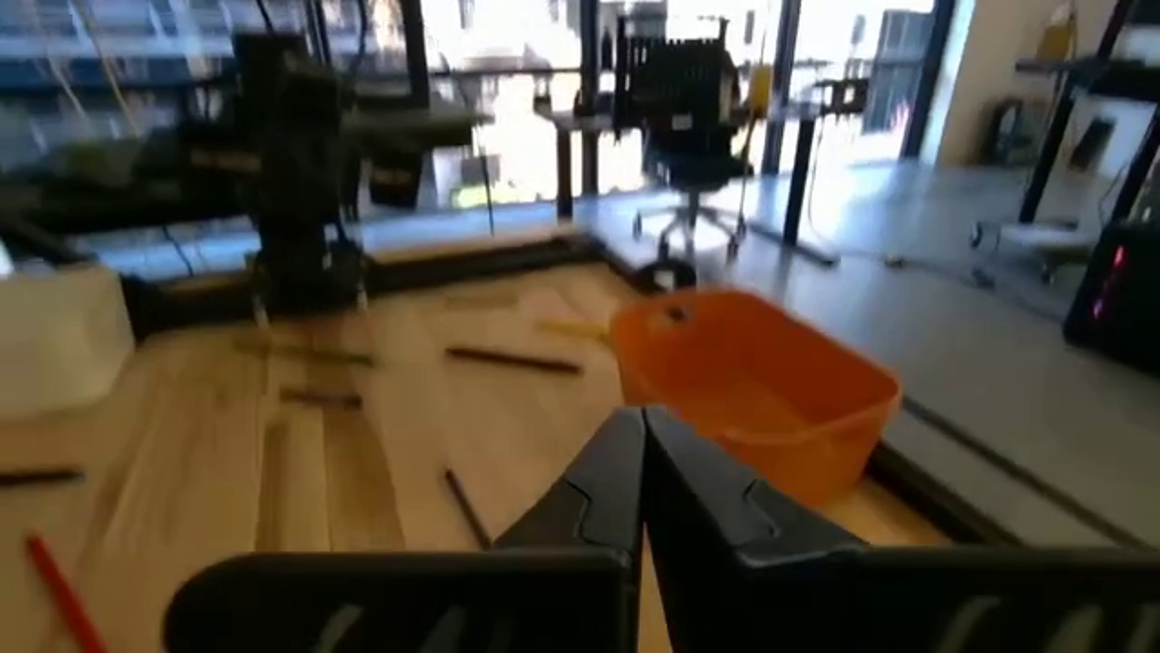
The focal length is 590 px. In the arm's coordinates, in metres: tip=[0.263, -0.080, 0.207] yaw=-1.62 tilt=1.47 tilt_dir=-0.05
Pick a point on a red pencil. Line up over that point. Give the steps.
Red pencil: at (69, 608)
Spot straight below the gripper: below the image
Offset right in the image ≈ -0.298 m
Offset up in the image ≈ 0.130 m
Image right, in the arm's axes = (cos(yaw), sin(yaw)) = (cos(-1.62), sin(-1.62)) = (-0.049, -0.999)
Image up, in the arm's axes = (-sin(yaw), cos(yaw)) = (0.999, -0.049)
Move = offset right * image right + offset up * image up = -0.298 * (-0.049, -0.999) + 0.130 * (0.999, -0.049) = (0.144, 0.291) m
New position = tip + move = (0.263, -0.080) + (0.144, 0.291) = (0.407, 0.211) m
Length of the move = sqrt(0.144^2 + 0.291^2) = 0.325 m
Lined up before the move (within 0.02 m)? 0.325 >= 0.02, so no
